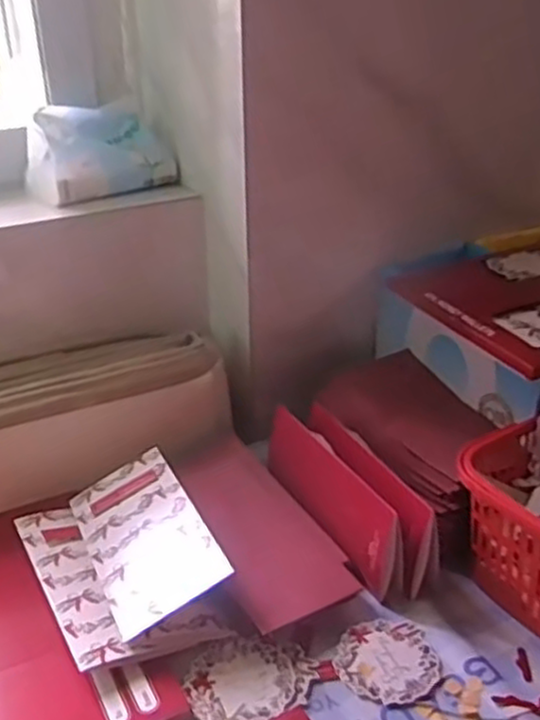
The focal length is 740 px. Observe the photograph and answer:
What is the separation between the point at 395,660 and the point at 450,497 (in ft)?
0.434

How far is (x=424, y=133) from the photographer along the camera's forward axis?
2.460 ft

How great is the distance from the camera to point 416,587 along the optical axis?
0.550 meters

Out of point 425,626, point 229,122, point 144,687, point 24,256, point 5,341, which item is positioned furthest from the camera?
point 24,256

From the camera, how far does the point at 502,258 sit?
0.689 metres

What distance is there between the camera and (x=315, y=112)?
0.669 meters

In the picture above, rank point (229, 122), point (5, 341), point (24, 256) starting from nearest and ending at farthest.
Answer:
point (229, 122) → point (5, 341) → point (24, 256)

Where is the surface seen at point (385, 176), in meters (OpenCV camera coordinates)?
(0.113, -0.180, 0.749)

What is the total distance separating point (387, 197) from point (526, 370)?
295 millimetres

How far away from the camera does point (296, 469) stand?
627 mm

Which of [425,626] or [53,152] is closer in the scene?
[425,626]

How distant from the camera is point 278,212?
0.686 metres

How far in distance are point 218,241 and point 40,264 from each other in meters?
0.329

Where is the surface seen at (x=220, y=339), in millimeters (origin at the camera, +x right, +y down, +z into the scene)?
(-51, -20, 764)

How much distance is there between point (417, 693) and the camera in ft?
1.575

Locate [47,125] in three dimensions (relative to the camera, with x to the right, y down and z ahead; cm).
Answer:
(-20.5, -21.6, 69.3)

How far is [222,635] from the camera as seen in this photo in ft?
1.703

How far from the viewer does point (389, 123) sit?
725mm

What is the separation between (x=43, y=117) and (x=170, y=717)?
1.753ft

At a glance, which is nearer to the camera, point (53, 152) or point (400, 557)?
point (400, 557)

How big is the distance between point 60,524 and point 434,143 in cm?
51.3

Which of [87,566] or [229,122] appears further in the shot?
[229,122]

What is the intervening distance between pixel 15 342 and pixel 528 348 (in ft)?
1.500
